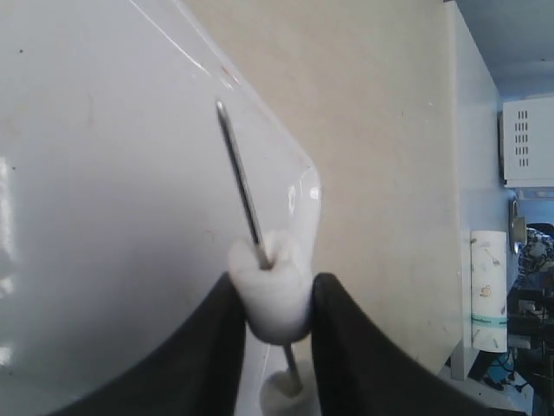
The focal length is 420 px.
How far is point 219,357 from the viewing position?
0.077 meters

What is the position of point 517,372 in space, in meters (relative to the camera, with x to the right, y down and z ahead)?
(0.766, 0.583, 1.364)

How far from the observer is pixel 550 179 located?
126.7 cm

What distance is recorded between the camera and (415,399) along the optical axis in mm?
63

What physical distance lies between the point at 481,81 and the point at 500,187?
1.415 ft

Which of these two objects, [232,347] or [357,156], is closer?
[232,347]

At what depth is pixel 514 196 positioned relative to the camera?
157.3cm

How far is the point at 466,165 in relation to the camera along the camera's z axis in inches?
35.27

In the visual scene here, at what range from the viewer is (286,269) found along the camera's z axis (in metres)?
0.109

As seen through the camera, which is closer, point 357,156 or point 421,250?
point 357,156

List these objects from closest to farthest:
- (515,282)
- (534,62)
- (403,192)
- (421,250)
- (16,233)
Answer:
(16,233)
(403,192)
(421,250)
(534,62)
(515,282)

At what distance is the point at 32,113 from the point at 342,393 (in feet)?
0.473

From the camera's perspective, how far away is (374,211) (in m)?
0.453

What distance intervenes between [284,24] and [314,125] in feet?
0.263

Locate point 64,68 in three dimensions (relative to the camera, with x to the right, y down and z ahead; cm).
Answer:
(-8.3, -4.7, 16.9)

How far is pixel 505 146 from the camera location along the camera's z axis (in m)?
1.332

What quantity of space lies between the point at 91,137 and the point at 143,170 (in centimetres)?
2.8

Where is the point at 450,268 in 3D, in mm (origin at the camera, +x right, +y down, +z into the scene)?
(302, 138, 741)

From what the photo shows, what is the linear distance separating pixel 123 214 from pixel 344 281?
246 mm

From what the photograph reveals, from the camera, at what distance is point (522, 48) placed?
1343mm

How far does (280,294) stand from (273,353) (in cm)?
18.3

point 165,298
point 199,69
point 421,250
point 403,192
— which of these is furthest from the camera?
point 421,250

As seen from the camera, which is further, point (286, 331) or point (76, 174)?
point (76, 174)
